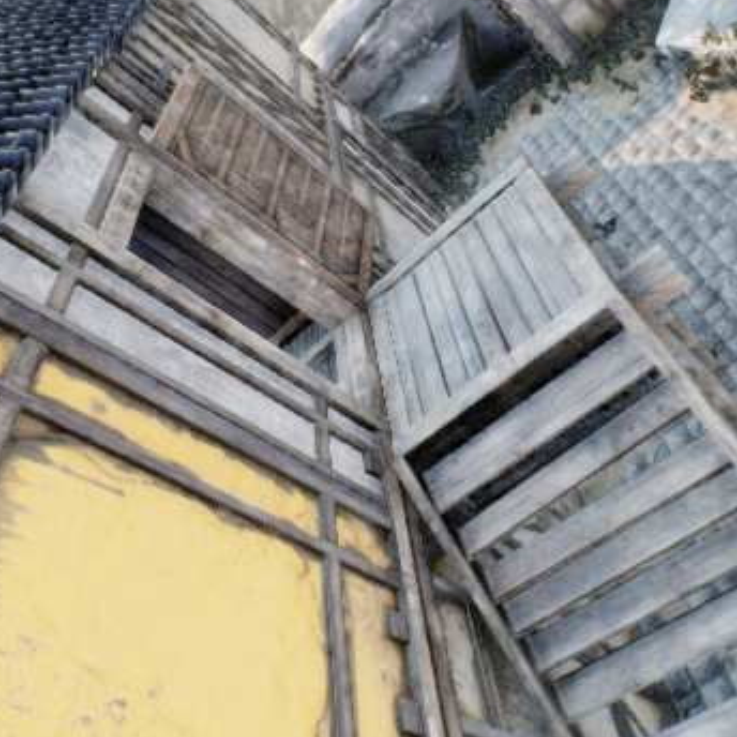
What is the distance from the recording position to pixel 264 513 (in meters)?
3.52

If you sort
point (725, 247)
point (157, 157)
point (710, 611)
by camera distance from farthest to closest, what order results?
point (725, 247)
point (157, 157)
point (710, 611)

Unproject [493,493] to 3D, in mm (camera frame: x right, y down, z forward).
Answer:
(876, 843, 4983)

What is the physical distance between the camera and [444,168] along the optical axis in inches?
473

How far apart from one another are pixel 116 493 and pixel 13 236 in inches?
54.7

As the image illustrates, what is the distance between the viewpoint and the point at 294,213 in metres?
5.59

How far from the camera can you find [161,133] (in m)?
4.79

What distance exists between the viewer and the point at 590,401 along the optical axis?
3.99m

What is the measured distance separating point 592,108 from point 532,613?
27.2 ft

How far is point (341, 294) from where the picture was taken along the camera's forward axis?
575 cm

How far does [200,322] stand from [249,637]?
1.78m

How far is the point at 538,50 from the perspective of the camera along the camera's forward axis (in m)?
11.7

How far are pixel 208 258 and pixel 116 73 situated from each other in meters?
1.73

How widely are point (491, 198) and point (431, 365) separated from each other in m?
1.47

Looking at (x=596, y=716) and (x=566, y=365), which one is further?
(x=596, y=716)

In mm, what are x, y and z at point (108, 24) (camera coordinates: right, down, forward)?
(-1683, -2224, 4145)

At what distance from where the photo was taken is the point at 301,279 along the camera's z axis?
5573 mm

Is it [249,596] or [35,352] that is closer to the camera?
[35,352]

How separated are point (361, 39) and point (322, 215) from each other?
312 inches

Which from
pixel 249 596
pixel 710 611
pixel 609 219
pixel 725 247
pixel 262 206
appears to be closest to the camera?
pixel 249 596

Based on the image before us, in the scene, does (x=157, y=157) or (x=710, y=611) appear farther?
(x=157, y=157)

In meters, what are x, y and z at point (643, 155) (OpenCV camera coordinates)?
(3.63, -2.84, 8.77)

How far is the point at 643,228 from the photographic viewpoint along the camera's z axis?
8.19 m
